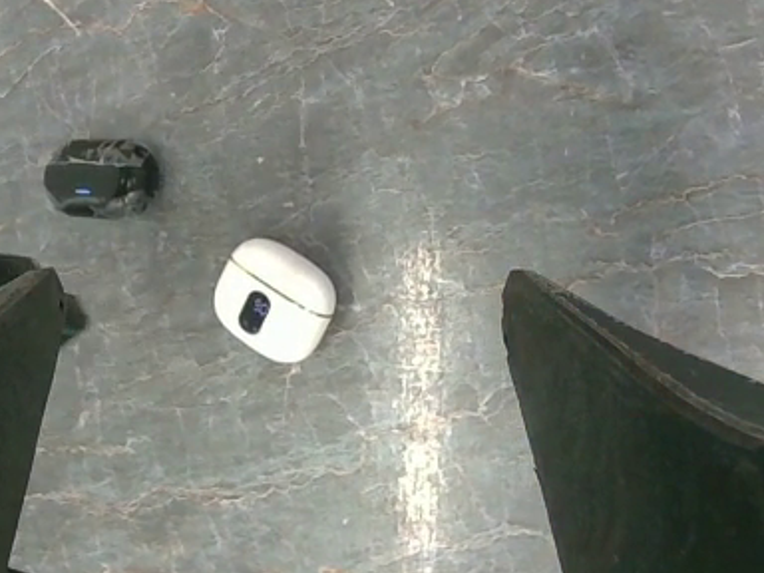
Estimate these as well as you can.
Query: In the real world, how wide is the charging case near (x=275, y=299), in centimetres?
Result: 5.1
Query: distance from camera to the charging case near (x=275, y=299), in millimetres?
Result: 327
